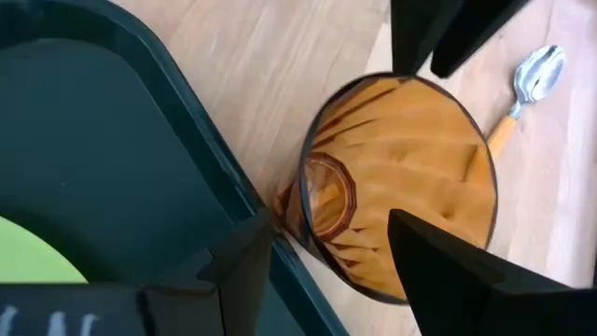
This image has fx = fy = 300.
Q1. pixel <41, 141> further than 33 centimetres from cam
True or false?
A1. False.

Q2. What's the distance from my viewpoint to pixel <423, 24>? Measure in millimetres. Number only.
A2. 116

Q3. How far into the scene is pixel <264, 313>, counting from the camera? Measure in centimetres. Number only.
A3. 19.0

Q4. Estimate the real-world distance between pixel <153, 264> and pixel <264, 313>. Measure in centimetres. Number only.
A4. 7.4

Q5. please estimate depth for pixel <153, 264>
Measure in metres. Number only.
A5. 0.176

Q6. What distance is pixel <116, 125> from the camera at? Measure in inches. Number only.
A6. 7.1

